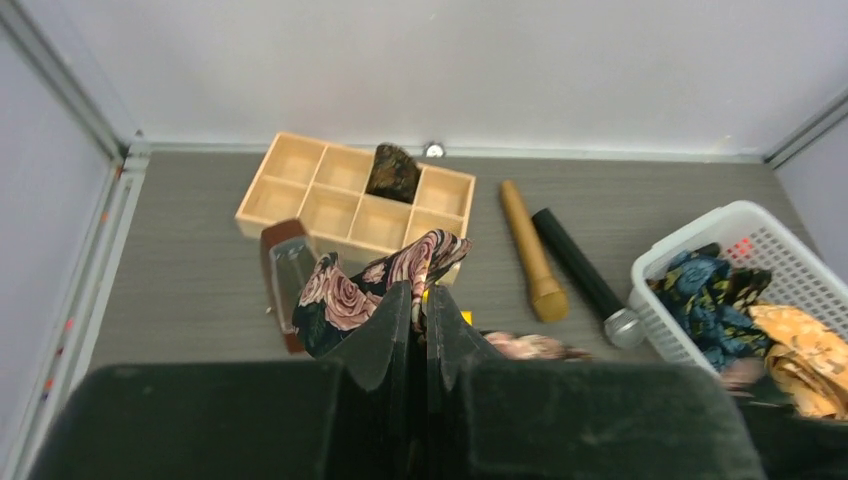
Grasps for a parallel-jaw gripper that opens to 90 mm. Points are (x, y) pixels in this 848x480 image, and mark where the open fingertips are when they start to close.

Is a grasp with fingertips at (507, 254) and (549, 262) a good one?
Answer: Yes

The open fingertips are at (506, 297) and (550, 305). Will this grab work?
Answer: No

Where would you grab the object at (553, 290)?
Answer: [[508, 265], [551, 257]]

